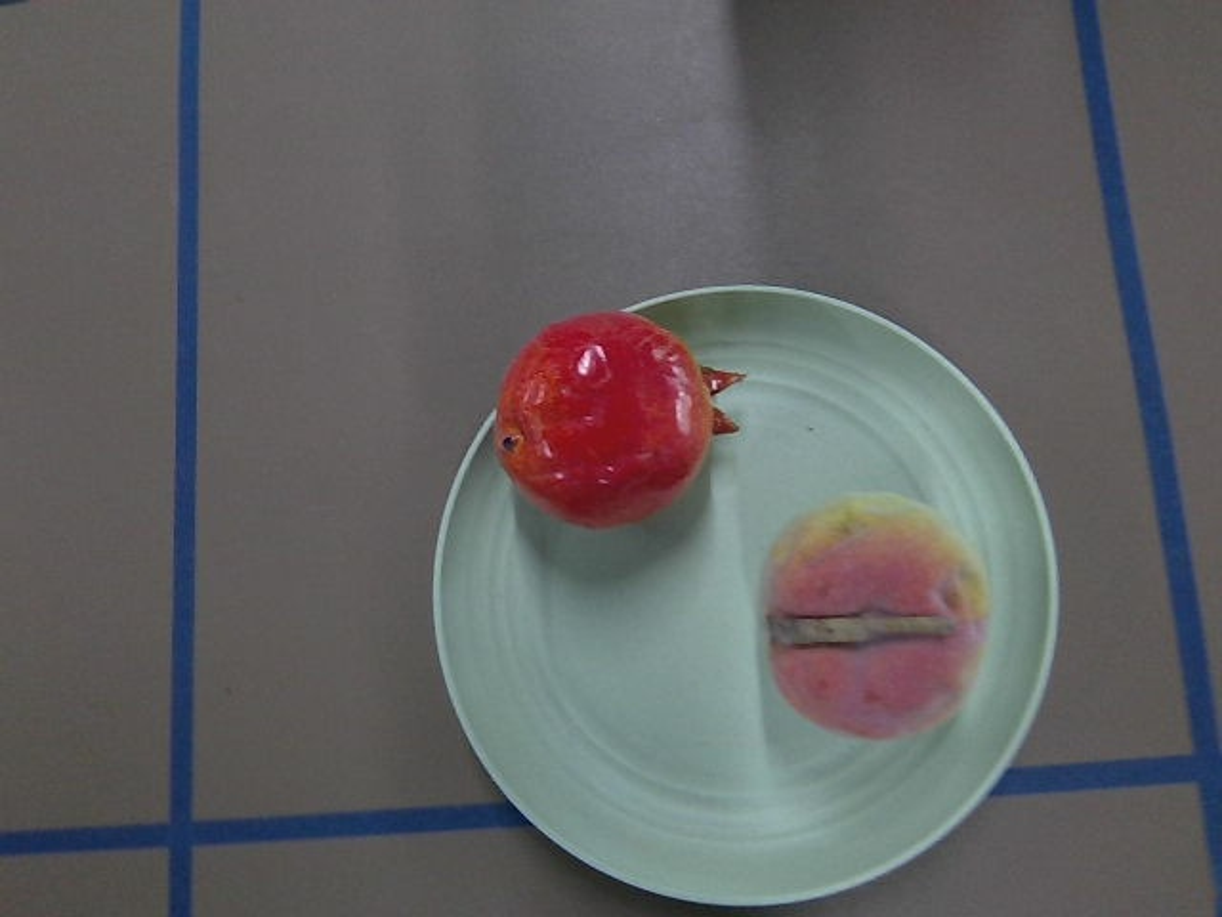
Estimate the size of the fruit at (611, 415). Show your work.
Physical size ≈ 7.5 cm
Edges: (552, 513), (665, 329)
Apparent size = √((665 − 552)² + (513 − 329)²) = 216 px
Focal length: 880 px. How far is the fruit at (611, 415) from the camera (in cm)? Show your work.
Distance from the camera = focal length × physical size / apparent size = 880 × 7.5 / 216 = 30.6 cm
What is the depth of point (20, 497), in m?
0.397
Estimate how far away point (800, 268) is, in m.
0.371
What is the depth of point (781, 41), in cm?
38.9
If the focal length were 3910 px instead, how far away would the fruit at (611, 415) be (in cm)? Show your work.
Distance from the camera = focal length × physical size / apparent size = 3910 × 7.5 / 216 = 135.8 cm
